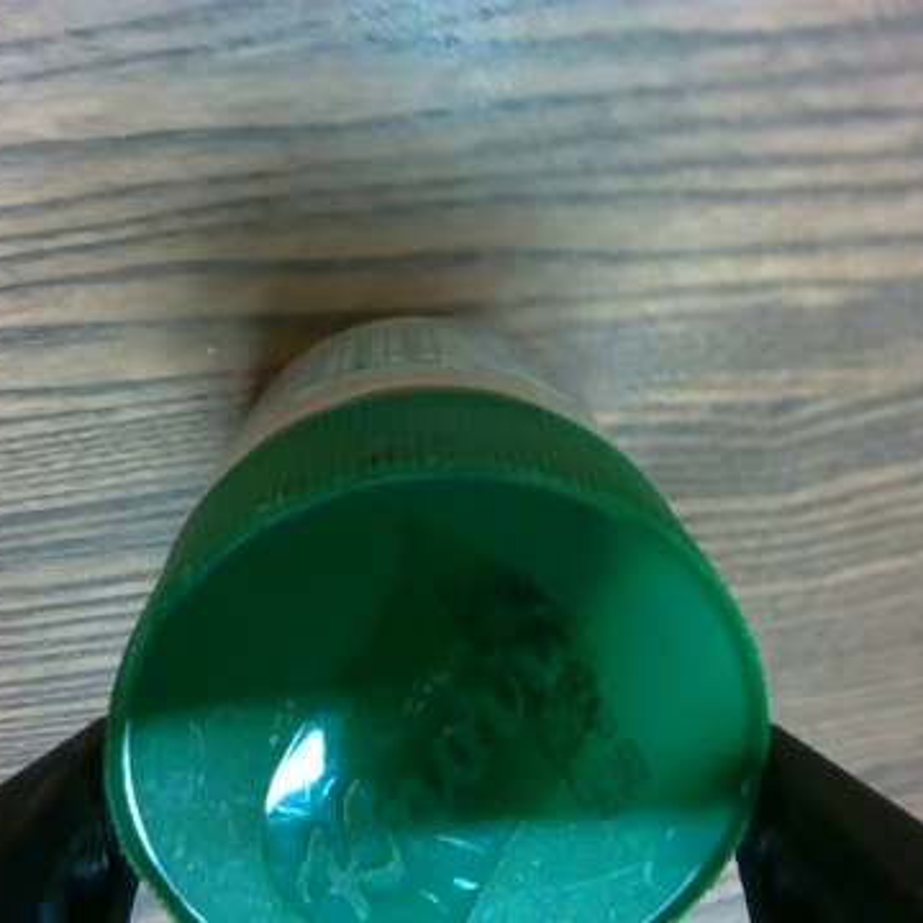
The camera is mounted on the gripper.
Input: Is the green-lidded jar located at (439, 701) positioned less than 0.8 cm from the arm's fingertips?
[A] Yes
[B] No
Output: [B] No
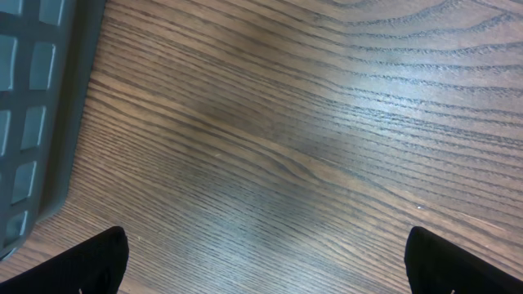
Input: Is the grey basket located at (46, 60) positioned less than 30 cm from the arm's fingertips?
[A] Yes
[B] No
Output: [A] Yes
